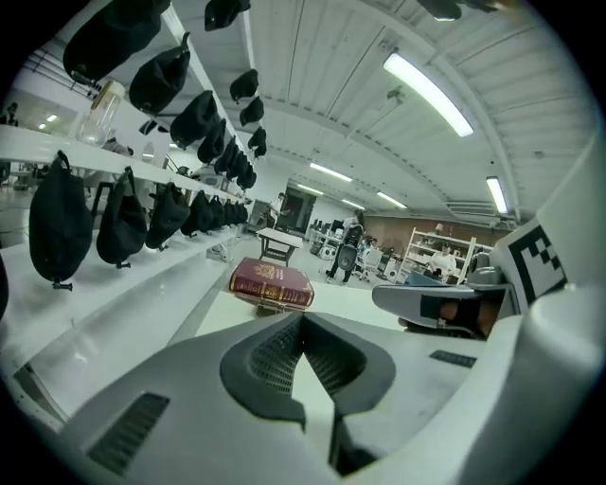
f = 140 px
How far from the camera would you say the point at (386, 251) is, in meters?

I'd estimate 4.63 m.

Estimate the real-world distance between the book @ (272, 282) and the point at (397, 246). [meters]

roughly 5.39 m

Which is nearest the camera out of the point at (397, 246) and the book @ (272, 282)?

Going with the book @ (272, 282).

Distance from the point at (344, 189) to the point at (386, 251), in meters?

That's roughly 2.67 m.

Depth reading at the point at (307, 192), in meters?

4.85 m from the camera.

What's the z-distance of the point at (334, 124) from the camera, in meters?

Roughly 2.08 m from the viewpoint.

